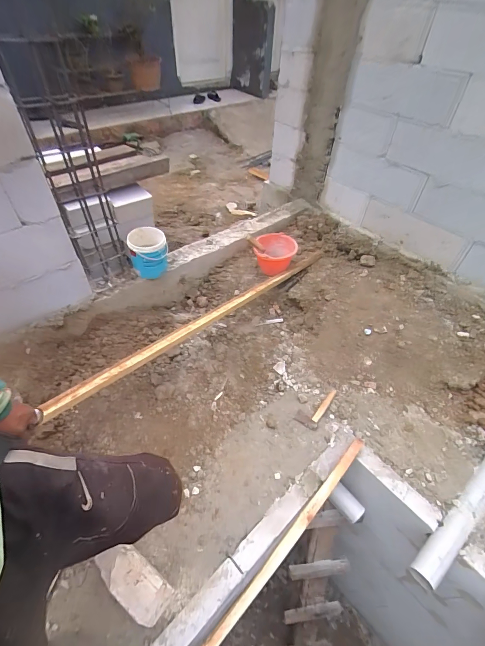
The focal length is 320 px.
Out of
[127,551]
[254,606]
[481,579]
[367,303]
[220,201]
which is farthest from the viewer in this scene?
[220,201]

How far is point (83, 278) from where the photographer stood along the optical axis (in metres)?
1.312

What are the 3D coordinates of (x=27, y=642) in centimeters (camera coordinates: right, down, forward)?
(-29.6, 44.0, 43.9)

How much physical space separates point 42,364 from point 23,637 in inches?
40.79

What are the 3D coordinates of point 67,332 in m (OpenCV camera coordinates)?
(-0.776, 0.043, 1.415)

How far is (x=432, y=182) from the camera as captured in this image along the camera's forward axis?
1628mm

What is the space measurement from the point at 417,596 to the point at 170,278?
1.842 m

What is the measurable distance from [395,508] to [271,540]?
1.680 ft

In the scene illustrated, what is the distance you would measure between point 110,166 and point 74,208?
309 millimetres

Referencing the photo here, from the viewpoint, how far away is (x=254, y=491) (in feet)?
3.824

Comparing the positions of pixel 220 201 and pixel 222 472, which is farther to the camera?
pixel 220 201

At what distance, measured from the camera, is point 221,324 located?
158.4 cm

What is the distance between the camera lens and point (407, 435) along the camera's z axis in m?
1.331

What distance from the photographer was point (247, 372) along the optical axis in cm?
147.1

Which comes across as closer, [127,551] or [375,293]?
[127,551]

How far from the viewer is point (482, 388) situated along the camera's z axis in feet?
4.722

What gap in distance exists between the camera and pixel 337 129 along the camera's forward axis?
1753 mm

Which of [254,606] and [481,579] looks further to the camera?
[254,606]

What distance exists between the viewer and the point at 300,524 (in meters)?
1.065

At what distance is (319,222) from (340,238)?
18.0 centimetres

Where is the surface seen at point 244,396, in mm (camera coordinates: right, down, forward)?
(11, 324, 1400)

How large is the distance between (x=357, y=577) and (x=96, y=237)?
2.103m

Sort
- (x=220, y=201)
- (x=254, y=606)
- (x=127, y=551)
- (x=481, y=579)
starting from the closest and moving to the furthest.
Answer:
(x=127, y=551), (x=481, y=579), (x=254, y=606), (x=220, y=201)
